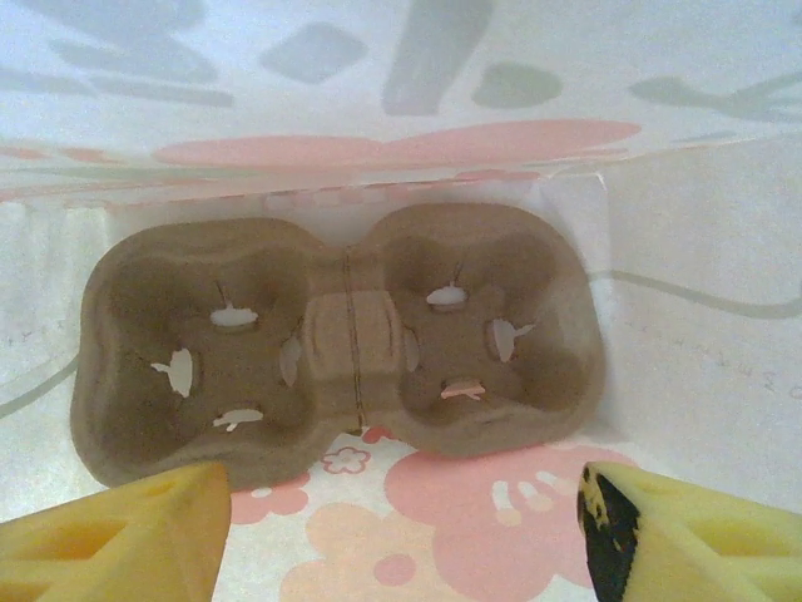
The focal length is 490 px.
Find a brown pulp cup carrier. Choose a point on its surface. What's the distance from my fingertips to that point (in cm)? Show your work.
Where the fingertips would meet: pixel (403, 488), depth ≈ 9.3 cm
Brown pulp cup carrier: pixel (243, 341), depth ≈ 22.9 cm
Forward = object depth - fingertip depth = 22.9 - 9.3 = 13.6 cm
Right of the fingertips ≈ -7.2 cm
Down from the fingertips ≈ -1.7 cm
Straight-line distance = √(forward² + right² + down²) = √(13.6² + (-7.2)² + (-1.7)²) = 15.5 cm
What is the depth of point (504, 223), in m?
0.216
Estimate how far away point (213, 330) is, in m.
0.228
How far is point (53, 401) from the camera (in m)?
0.228
